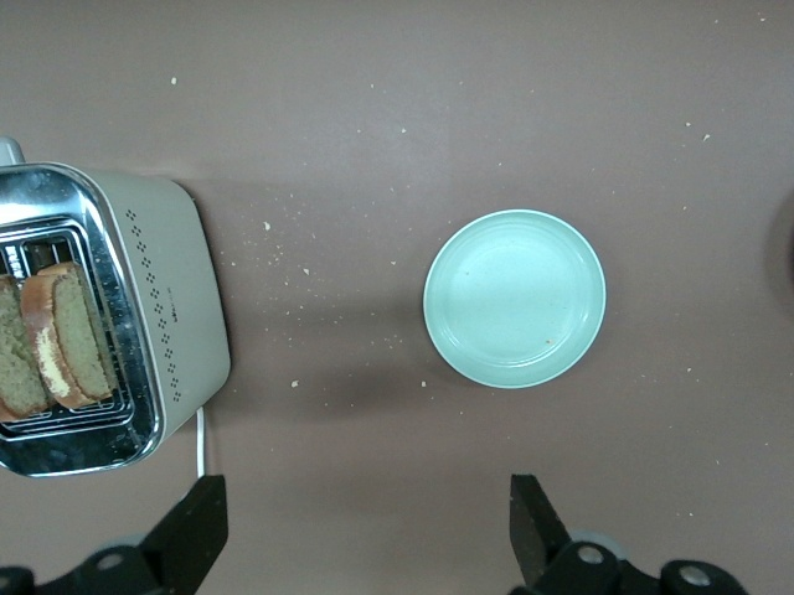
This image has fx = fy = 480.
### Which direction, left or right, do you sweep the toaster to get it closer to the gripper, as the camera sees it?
right

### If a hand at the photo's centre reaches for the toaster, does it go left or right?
left

